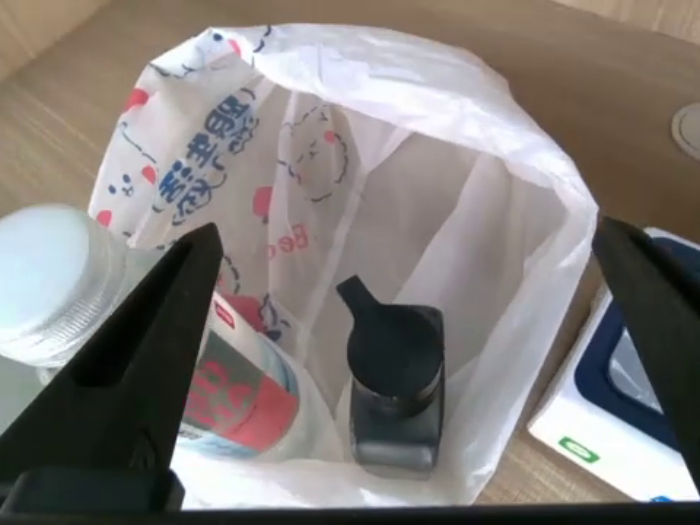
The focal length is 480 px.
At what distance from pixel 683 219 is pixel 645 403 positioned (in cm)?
16.2

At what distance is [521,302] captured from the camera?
0.751 ft

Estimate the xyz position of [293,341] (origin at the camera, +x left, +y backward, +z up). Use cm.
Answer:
(3.4, -29.8, -4.9)

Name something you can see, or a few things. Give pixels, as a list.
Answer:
- black cap (391, 387)

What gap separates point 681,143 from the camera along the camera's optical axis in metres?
0.330

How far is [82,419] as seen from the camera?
7.1 cm

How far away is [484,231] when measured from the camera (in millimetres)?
294

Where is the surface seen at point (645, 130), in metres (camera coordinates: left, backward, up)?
(-0.218, -0.342, 0.097)

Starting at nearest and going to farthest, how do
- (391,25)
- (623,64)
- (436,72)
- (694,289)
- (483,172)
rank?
(694,289), (436,72), (483,172), (623,64), (391,25)

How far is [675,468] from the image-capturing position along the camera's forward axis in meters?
0.192

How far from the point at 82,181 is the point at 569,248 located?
1.264 feet

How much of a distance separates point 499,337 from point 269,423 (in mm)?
113

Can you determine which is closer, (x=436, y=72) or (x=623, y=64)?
(x=436, y=72)

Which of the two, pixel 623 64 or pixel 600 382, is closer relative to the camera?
pixel 600 382

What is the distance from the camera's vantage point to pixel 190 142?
1.131 feet

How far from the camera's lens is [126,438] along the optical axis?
0.075m

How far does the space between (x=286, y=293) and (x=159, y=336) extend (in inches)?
8.82

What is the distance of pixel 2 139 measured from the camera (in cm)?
46.0
